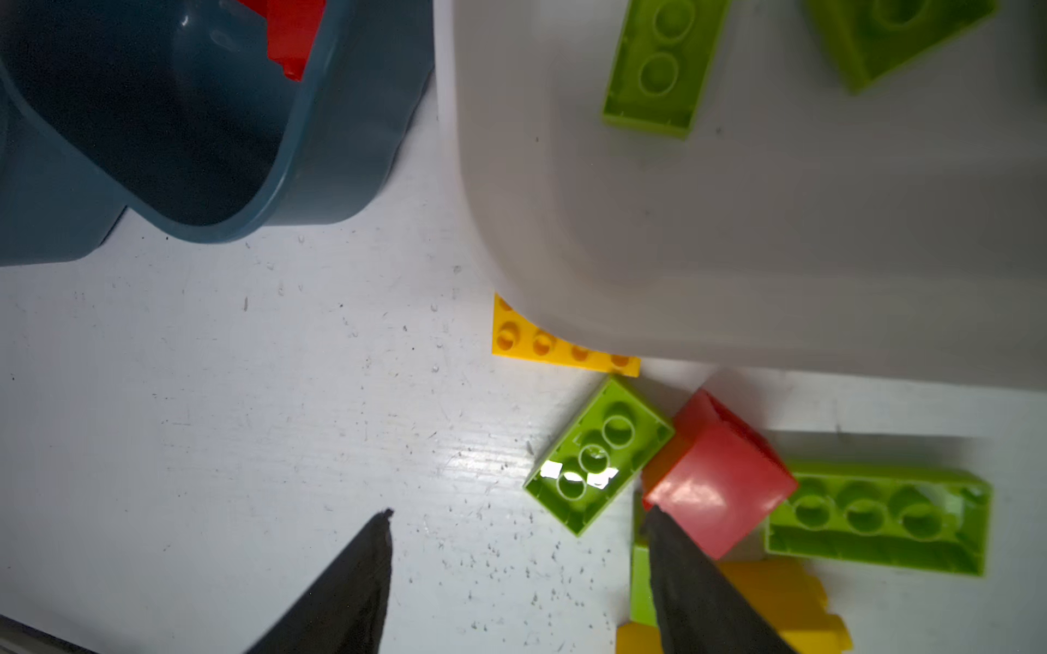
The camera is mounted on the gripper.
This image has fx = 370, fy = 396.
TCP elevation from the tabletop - 3 inches
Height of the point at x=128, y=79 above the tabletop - 1 inch
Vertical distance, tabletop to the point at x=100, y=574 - 0 inches
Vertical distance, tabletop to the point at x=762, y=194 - 0 inches
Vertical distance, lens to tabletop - 6 inches
